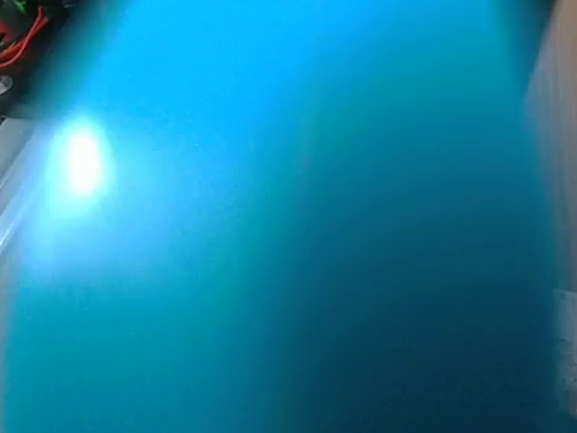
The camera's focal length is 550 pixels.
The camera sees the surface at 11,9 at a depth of 33 centimetres.
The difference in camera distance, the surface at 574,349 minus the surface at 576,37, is -11 centimetres.
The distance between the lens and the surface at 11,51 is 30 centimetres.
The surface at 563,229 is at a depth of 21 centimetres.
